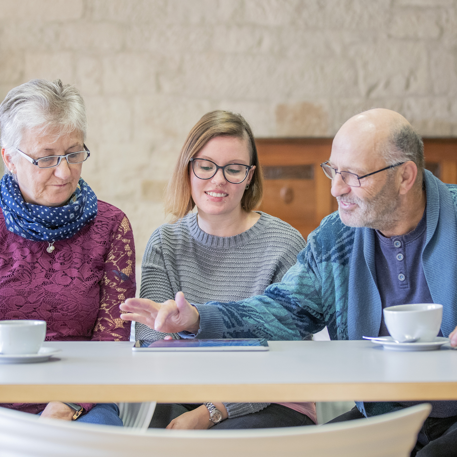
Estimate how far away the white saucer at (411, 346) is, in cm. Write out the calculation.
Opposite edges: (364, 338), (449, 339)
Actual size ≈ 13.6 cm
Apparent size = √((449 - 364)² + (339 - 338)²) = 85 px
Focal length ≈ 1120 px
Distance from the camera = focal length × actual size / apparent size = 1120 × 13.6 / 85 = 179.2 cm
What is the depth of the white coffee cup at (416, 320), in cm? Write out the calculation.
Opposite edges: (384, 320), (442, 320)
Actual size ≈ 9.3 cm
Apparent size = 442 - 384 = 58 px
Distance from the camera = focal length × actual size / apparent size = 1120 × 9.3 / 58 = 179.6 cm
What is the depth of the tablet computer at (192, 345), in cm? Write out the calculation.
Opposite edges: (134, 345), (268, 345)
Actual size ≈ 22.0 cm
Apparent size = 268 - 134 = 134 px
Distance from the camera = focal length × actual size / apparent size = 1120 × 22.0 / 134 = 183.9 cm
